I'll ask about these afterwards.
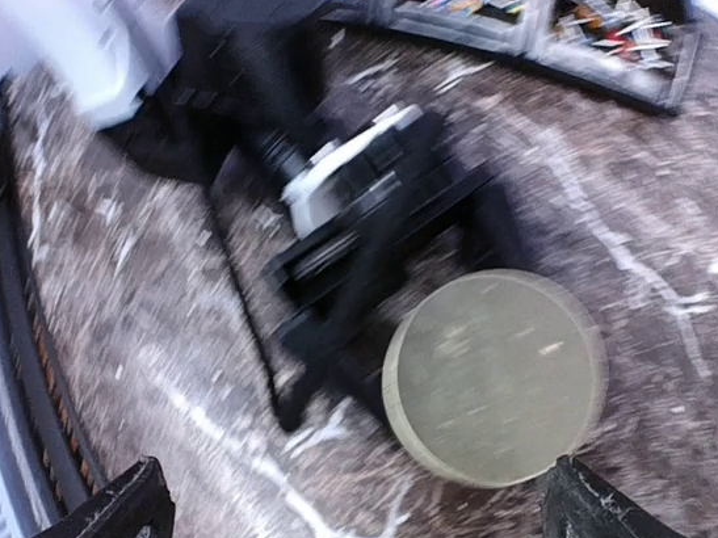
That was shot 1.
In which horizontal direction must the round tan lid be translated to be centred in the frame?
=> left
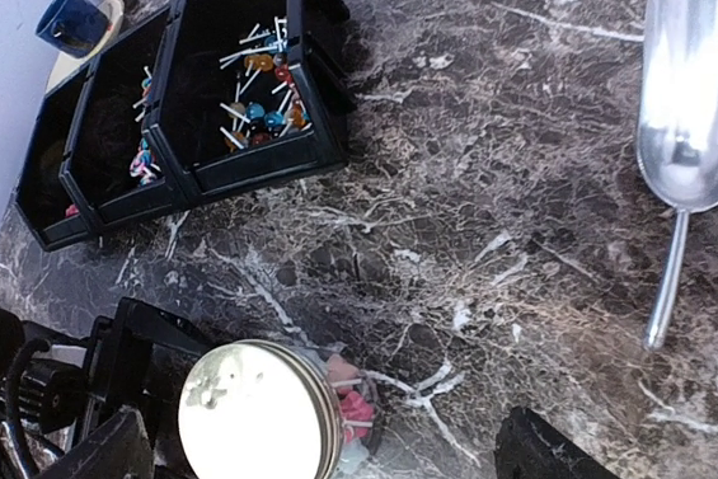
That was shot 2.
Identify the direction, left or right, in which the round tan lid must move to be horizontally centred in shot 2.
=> right
